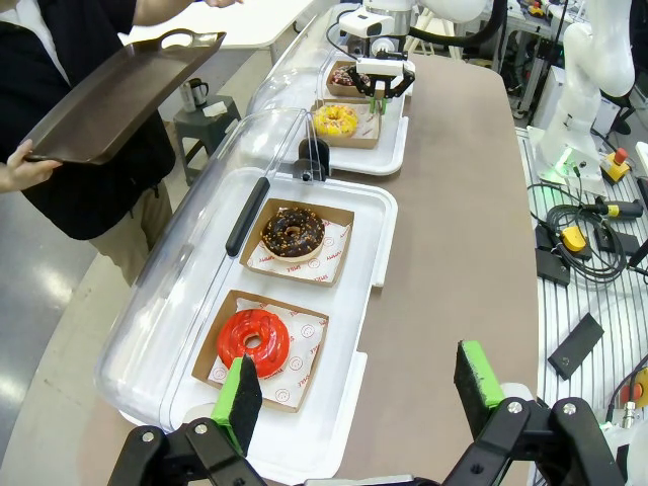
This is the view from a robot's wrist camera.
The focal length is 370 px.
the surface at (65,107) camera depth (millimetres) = 453
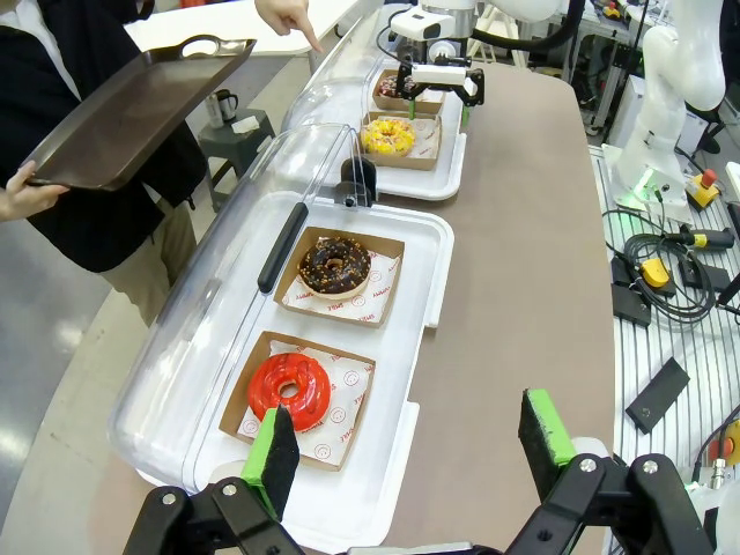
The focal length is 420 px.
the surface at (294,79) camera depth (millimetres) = 2536
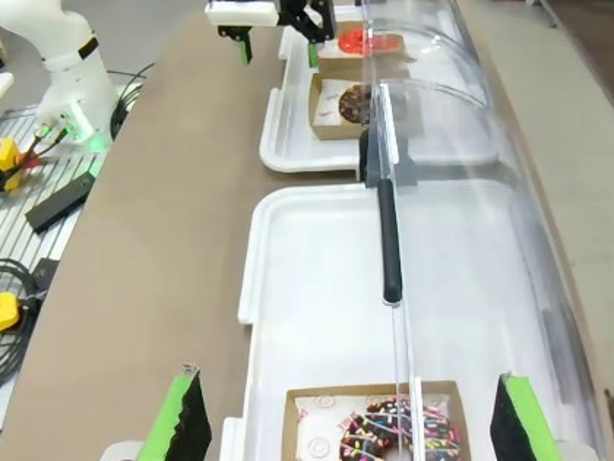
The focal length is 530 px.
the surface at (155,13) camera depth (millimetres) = 3272
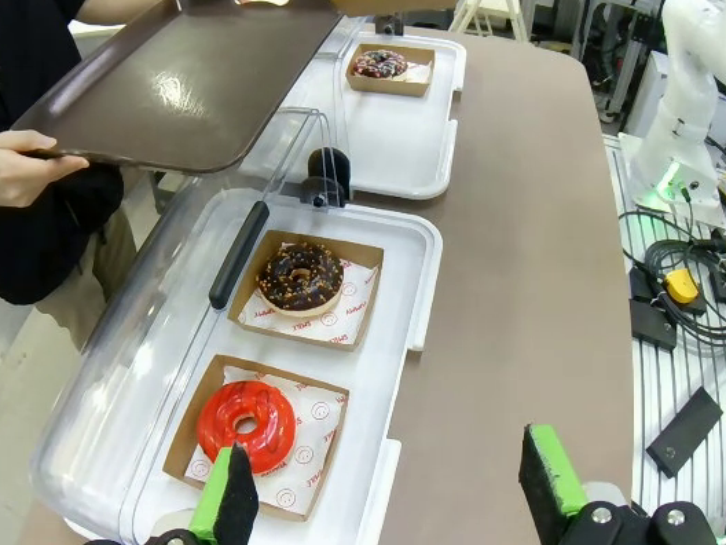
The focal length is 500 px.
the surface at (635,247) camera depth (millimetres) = 807
